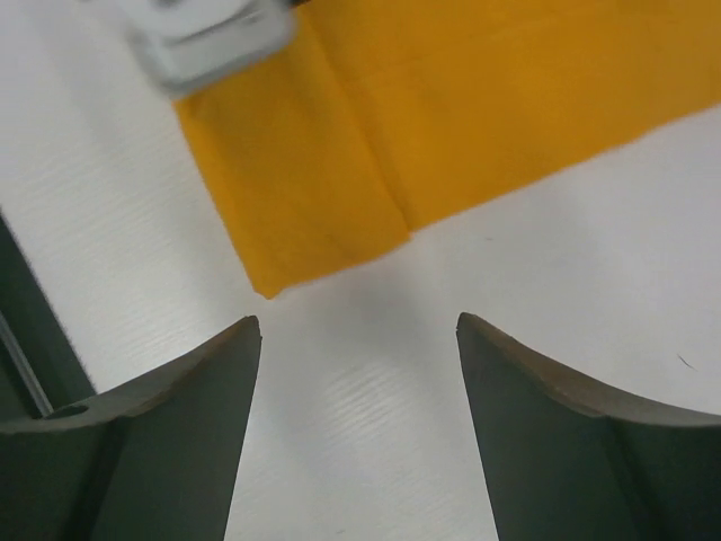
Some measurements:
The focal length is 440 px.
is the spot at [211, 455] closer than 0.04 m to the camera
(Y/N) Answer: N
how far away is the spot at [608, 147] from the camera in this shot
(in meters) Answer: 0.290 m
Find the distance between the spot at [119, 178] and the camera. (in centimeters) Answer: 26.4 cm
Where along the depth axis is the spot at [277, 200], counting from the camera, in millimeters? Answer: 266 mm
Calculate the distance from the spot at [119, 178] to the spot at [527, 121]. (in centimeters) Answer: 25.6 cm
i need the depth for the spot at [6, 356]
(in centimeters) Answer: 25.7 cm
